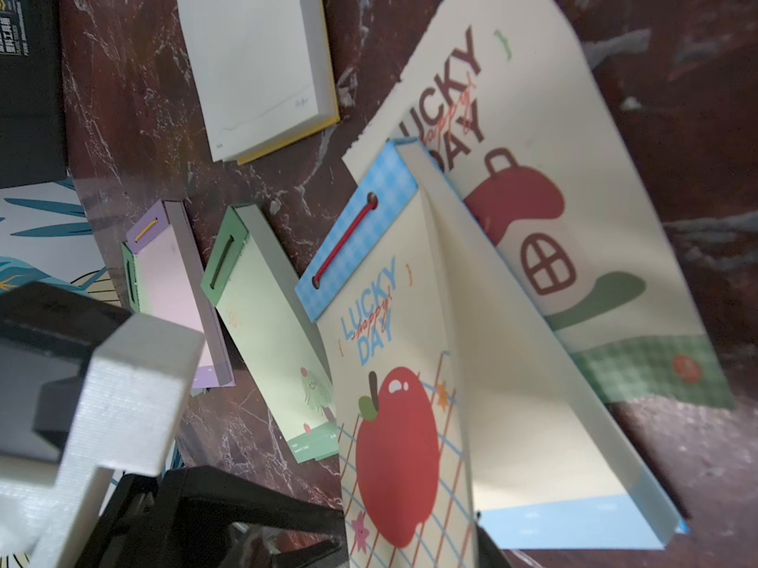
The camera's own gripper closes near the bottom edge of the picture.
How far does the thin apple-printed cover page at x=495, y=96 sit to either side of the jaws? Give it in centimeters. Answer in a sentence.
It's 3.9 cm right.
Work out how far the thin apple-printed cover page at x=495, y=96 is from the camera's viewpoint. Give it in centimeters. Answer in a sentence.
The depth is 11.4 cm.
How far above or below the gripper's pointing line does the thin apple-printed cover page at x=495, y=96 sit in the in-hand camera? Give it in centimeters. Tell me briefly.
About 9.6 cm up.
